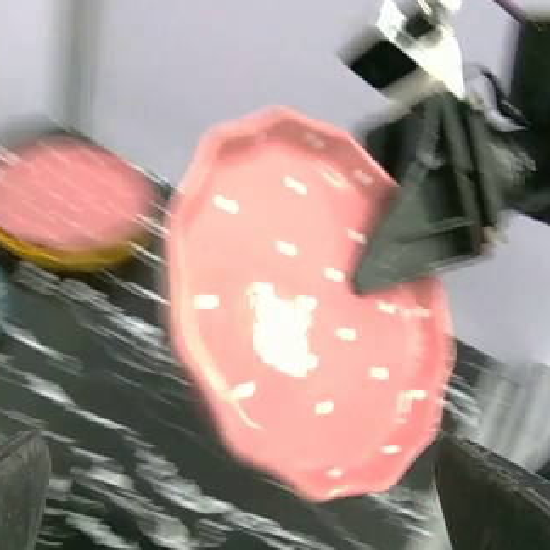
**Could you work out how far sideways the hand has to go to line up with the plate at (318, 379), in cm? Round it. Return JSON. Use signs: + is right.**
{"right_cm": 3}

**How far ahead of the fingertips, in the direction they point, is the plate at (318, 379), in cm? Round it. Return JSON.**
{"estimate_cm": 15}

